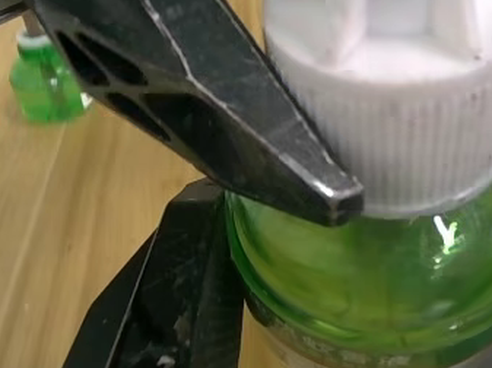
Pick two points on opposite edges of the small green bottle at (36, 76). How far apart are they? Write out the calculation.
Physical span: about 5.2 cm
Edges: (16, 44), (66, 122)
Apparent span = sqrt((66 - 16)^2 + (122 - 44)^2) = 93 px
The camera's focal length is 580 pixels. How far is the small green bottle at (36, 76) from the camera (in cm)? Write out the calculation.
Distance from the camera = focal length * physical span / apparent span = 580 * 5.2 / 93 = 32.4 cm
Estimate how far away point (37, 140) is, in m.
0.332
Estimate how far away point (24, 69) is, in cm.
33.3
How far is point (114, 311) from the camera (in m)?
0.063
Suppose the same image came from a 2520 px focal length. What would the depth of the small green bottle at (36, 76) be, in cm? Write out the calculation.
Distance from the camera = focal length * physical span / apparent span = 2520 * 5.2 / 93 = 140.9 cm
